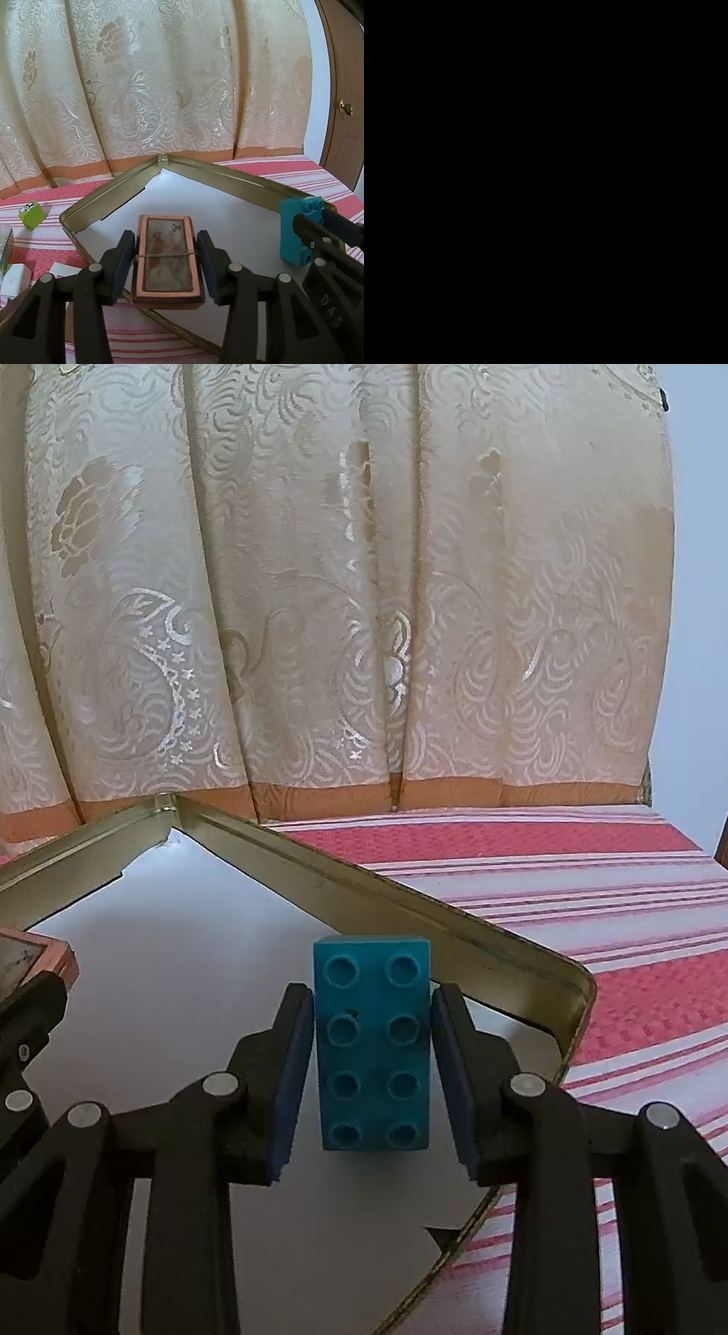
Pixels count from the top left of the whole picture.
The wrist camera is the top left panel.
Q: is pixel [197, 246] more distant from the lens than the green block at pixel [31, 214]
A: No.
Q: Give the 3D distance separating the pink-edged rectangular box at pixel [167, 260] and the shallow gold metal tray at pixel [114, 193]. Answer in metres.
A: 0.158
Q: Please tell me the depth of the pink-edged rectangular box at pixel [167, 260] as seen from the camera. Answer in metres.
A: 0.097
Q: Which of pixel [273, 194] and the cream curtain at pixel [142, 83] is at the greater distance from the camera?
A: cream curtain at pixel [142, 83]
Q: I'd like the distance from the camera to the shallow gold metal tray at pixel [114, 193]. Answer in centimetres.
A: 22.5
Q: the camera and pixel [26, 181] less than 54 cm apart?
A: Yes.
